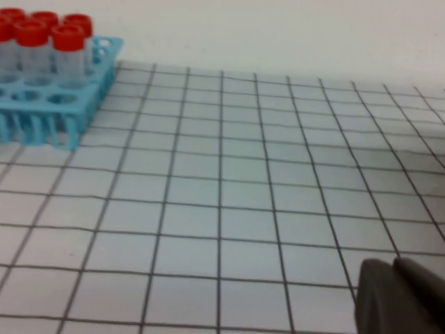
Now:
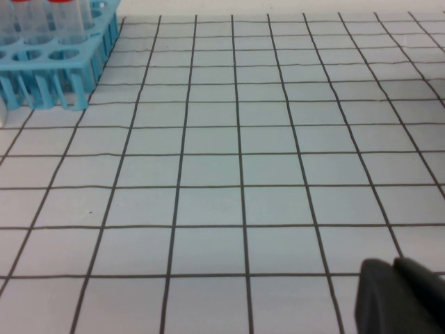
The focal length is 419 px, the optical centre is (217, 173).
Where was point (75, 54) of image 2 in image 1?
[73, 99]
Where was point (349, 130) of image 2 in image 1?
[321, 192]
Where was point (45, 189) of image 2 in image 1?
[28, 227]
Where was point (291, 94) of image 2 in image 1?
[271, 153]
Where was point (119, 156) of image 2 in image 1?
[104, 199]
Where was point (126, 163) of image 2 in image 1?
[110, 207]
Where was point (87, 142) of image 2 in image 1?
[74, 183]
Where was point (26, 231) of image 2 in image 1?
[6, 268]
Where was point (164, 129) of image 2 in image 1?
[149, 176]
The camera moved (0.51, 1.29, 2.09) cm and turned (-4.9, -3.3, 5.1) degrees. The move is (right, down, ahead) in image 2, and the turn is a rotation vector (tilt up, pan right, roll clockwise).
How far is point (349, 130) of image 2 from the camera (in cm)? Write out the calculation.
In image 1: (321, 192)
Lens distortion: small
Without the rotation = (321, 192) rotated by (4.9, 3.3, -5.1) degrees = (347, 146)
Disparity in y = 146 - 130 = 16 px
Pixels from centre = 146 - 173 = -27 px
Depth = (focal length · move down - pixels from centre · move ahead) / disparity = (419 · 1.29 - (-27) · 2.09) / 16 = (540.51 - (-56.43)) / 16 = 596.94 / 16 = 37.3 cm
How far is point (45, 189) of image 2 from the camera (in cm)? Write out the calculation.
In image 1: (28, 227)
Lens distortion: small
Without the rotation = (28, 227) rotated by (4.9, 3.3, -5.1) degrees = (62, 205)
Disparity in x = 62 - 45 = 17 px
Pixels from centre = 62 - 217 = -155 px
Depth = (focal length · move right - pixels from centre · move ahead) / disparity = (419 · 0.51 - (-155) · 2.09) / 17 = (213.69 - (-323.95)) / 17 = 537.64 / 17 = 31.6 cm
